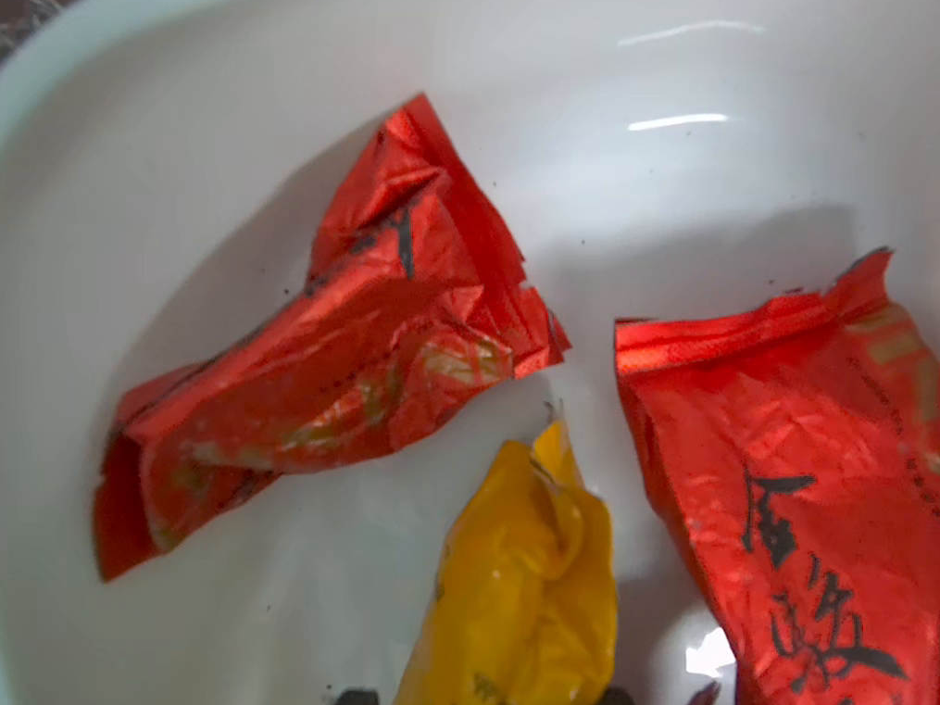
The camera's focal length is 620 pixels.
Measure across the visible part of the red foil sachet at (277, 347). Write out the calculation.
True size ≈ 7.5 cm
Edge pixels: (108, 443), (502, 221)
Size in the image = √((502 - 108)² + (443 - 221)²) = 452 px
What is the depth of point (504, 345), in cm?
12.2
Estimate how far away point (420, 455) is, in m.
0.14
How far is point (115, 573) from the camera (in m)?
0.10
